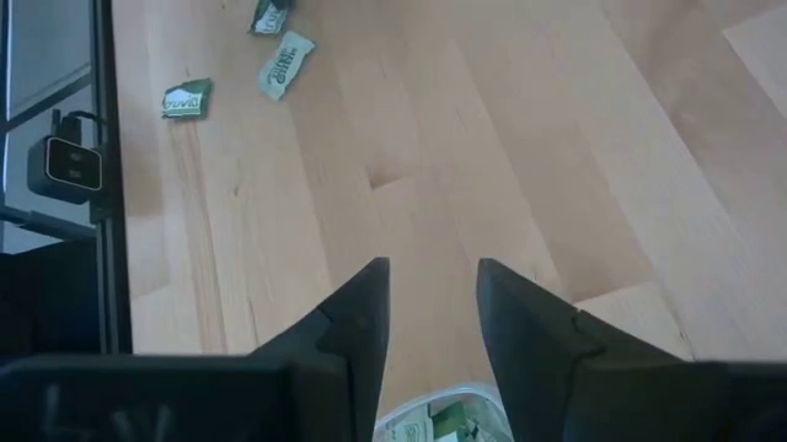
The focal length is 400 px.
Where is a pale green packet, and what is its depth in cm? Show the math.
Location: (279, 69)
Edges: (265, 92), (302, 37)
Apparent size = √((302 − 265)² + (92 − 37)²) = 66 px
Actual size ≈ 5.7 cm
Depth = focal length × actual size ÷ apparent size = 400 × 5.7 ÷ 66 = 34.5 cm
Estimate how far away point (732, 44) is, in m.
0.23
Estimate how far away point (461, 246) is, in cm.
25.3
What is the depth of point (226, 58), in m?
0.37
